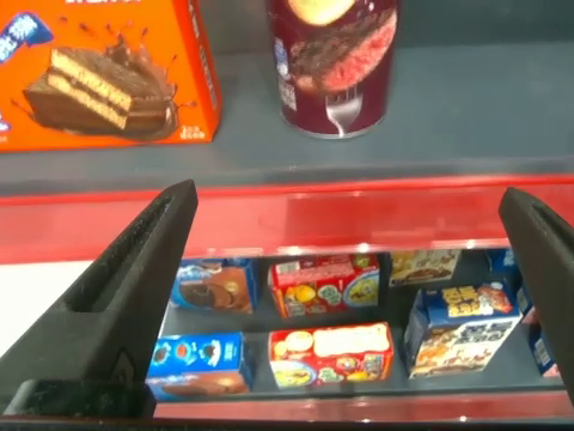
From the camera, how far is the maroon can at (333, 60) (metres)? 0.193 metres
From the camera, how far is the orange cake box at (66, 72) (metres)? 0.206 metres
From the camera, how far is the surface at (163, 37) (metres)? 0.191 metres
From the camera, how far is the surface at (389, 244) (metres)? 0.204 metres
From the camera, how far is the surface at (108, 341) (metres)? 0.076 metres
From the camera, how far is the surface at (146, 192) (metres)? 0.224 metres
